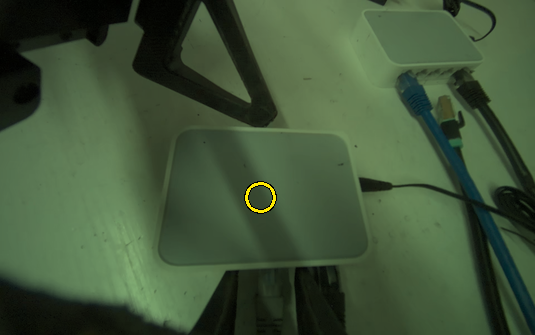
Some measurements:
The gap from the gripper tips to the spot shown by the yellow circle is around 3.5 cm.
